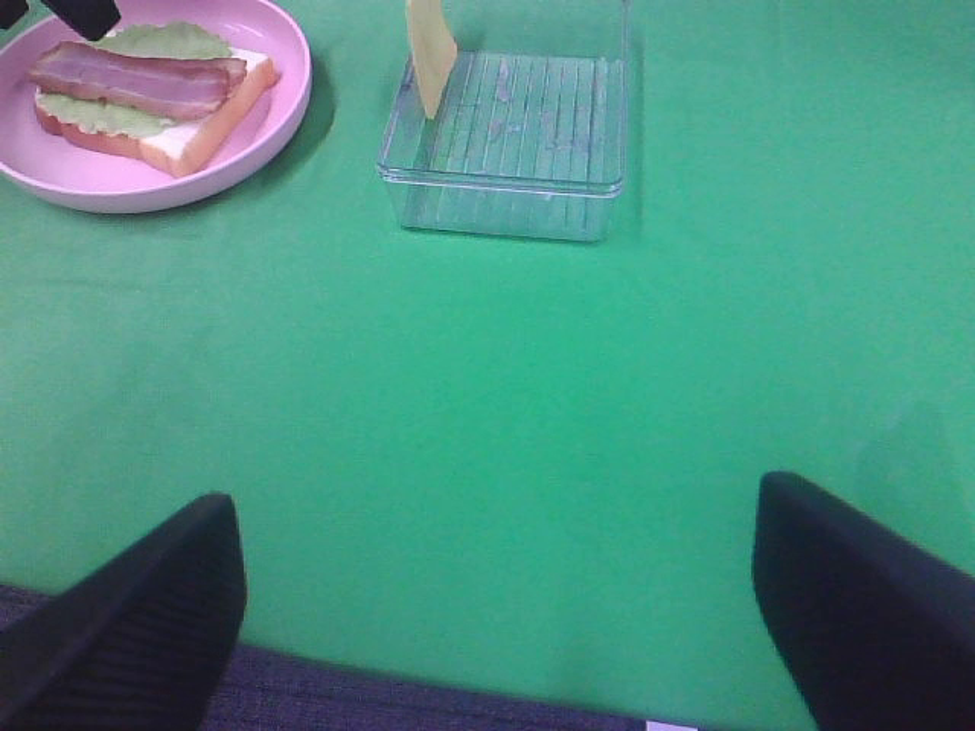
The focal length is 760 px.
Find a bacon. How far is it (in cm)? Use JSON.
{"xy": [180, 90], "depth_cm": 47.4}
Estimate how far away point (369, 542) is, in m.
0.341
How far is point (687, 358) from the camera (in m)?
0.393
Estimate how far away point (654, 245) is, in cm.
43.7
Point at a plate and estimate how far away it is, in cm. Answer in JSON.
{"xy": [63, 174], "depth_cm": 46.8}
